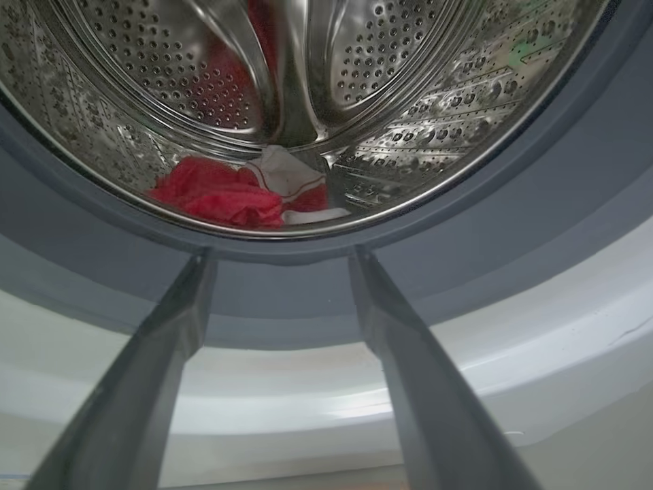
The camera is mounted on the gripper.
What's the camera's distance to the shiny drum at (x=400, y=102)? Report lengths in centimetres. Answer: 48.9cm, roughly.
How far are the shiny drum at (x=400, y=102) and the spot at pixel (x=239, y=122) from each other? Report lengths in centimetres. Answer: Best guess: 23.6cm.
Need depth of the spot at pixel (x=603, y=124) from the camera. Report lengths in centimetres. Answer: 16.4cm from the camera.
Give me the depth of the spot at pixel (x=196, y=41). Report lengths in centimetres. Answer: 40.7cm from the camera.
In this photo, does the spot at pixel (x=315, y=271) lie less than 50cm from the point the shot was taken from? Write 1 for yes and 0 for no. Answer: 1
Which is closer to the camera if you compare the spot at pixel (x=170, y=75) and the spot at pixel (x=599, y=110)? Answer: The spot at pixel (x=599, y=110), I think.
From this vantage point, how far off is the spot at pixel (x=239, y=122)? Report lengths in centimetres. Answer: Approximately 48.7cm.
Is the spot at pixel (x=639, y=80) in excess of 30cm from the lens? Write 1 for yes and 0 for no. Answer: 0
